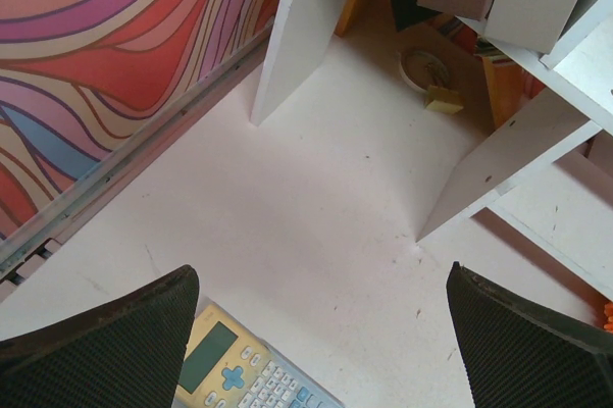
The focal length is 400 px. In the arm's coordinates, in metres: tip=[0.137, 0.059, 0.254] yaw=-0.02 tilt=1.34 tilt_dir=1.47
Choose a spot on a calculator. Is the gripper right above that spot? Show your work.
Calculator: at (257, 400)
Spot straight below the gripper: (235, 358)
Error right in the picture ~ 0.022 m
Error up in the picture ~ -0.034 m
Picture right, in the arm's axes = (cos(yaw), sin(yaw)) = (cos(-0.02), sin(-0.02)) = (1.000, -0.020)
Picture up, in the arm's axes = (-sin(yaw), cos(yaw)) = (0.020, 1.000)
Move = error right * picture right + error up * picture up = 0.022 * (1.000, -0.020) + (-0.034) * (0.020, 1.000) = (0.021, -0.034) m
Goal = tip + move = (0.137, 0.059) + (0.021, -0.034) = (0.158, 0.025) m
Distance to move = sqrt(0.021**2 + (-0.034)**2) = 0.040 m
Lined up (within 0.02 m)? 0.040 >= 0.02, so no
